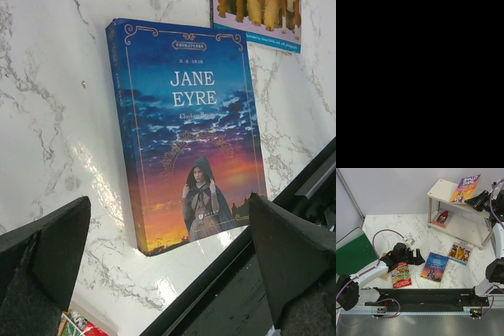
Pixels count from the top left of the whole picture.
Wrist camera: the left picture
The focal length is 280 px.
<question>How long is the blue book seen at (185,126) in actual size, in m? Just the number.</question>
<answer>0.207</answer>
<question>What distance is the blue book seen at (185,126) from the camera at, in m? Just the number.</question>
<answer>0.265</answer>
